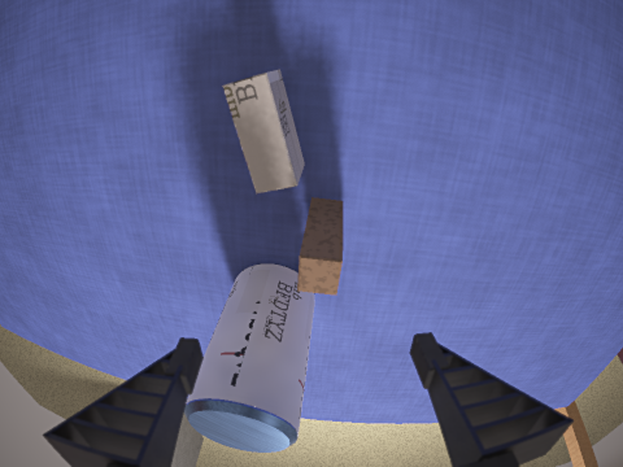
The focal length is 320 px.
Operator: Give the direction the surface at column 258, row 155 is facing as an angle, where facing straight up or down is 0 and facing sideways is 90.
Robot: 0°
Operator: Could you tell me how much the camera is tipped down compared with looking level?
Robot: 58°
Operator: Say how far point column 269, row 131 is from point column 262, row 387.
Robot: 12.8 centimeters
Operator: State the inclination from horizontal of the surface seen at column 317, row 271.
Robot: 0°
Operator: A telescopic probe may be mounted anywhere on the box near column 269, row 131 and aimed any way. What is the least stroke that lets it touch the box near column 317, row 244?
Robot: 2.3 centimeters
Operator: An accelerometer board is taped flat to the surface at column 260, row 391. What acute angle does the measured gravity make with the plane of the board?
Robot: 0°
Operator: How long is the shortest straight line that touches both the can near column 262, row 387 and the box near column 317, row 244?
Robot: 3.6 centimeters
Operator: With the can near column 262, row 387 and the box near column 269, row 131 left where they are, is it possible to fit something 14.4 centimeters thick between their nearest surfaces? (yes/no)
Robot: no
